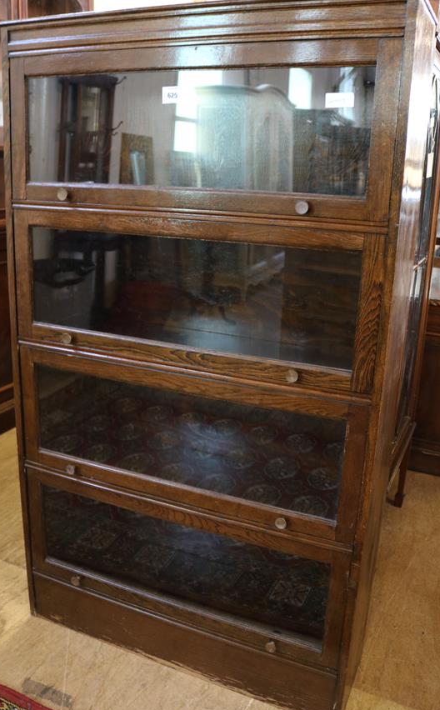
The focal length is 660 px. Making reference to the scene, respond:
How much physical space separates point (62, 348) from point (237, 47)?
827 millimetres

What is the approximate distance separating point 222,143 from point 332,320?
447 millimetres

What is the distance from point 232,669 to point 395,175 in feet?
4.27

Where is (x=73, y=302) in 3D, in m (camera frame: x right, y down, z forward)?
(-0.37, -0.13, 1.67)

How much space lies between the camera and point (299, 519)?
60.3 inches

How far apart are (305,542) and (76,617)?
808mm

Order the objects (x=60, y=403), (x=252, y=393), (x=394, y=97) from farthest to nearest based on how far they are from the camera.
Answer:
1. (x=60, y=403)
2. (x=252, y=393)
3. (x=394, y=97)

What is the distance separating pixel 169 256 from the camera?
155 centimetres

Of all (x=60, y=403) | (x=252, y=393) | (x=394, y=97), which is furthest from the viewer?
(x=60, y=403)

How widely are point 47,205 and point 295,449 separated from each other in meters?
0.84

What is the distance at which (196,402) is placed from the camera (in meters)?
1.61

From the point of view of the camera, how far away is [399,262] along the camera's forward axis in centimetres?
136

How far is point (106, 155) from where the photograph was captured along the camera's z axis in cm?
153

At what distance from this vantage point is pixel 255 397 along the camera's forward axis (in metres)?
1.50

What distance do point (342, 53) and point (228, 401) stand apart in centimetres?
77

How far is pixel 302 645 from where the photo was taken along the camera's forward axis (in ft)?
5.34

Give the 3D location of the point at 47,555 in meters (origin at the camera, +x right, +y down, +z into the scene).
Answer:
(-0.50, 0.58, 1.92)

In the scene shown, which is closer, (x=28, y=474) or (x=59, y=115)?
(x=59, y=115)

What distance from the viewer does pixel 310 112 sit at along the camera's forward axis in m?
1.32

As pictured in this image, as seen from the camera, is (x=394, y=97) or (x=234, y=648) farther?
(x=234, y=648)

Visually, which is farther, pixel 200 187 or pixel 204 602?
pixel 204 602

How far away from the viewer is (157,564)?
1801 mm

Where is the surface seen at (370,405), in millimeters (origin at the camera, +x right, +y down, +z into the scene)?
(317, 106, 1392)
